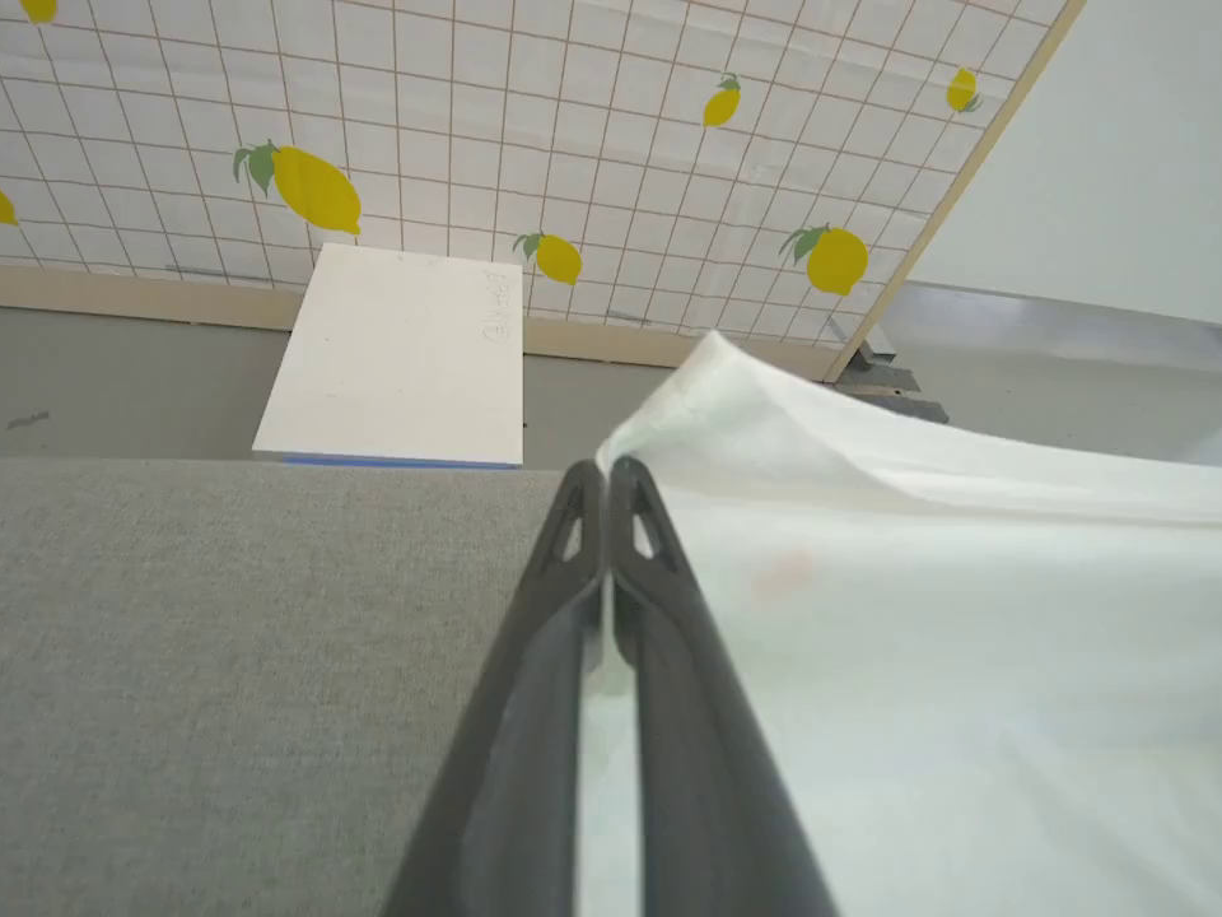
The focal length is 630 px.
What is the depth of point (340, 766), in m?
0.190
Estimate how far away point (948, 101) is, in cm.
62.4
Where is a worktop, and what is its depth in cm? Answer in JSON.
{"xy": [93, 637], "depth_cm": 20.6}
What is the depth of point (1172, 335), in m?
1.219
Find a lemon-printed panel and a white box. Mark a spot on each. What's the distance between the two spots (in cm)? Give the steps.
Lemon-printed panel: pixel (537, 127), depth ≈ 62.1 cm
White box: pixel (397, 357), depth ≈ 61.9 cm
Gap across the image ≈ 26.6 cm
Depth gap = 62.1 - 61.9 = 0.2 cm
Distance = √(gap across the image² + depth gap²) = √(26.6² + 0.2²) = 26.6 cm
